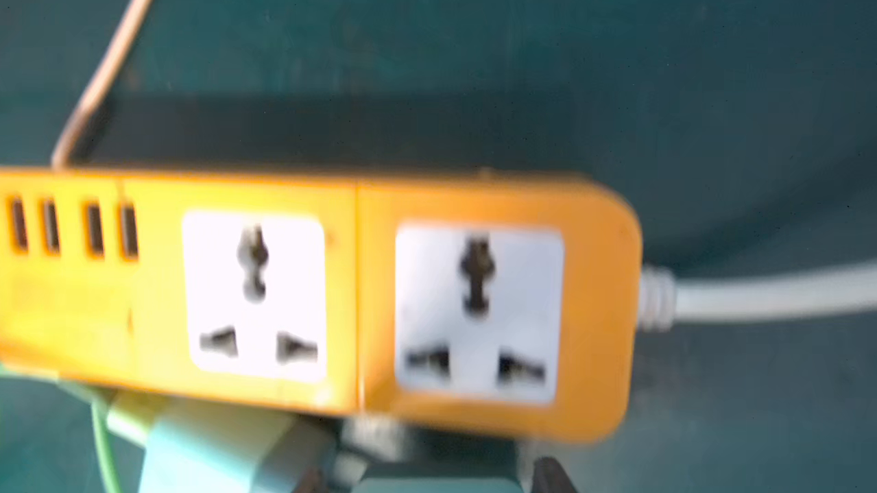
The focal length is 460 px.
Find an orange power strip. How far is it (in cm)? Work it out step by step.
Position in the image: (437, 302)
Edges: (288, 408), (308, 175)
Span in pixels = √((308 − 288)² + (408 − 175)²) = 234 px
Real span ≈ 5.1 cm
Distance from the camera = focal length × real span ÷ span in pixels = 460 × 5.1 ÷ 234 = 10.0 cm
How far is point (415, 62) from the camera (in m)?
0.122
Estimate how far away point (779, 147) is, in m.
0.109
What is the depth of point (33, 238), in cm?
11.4
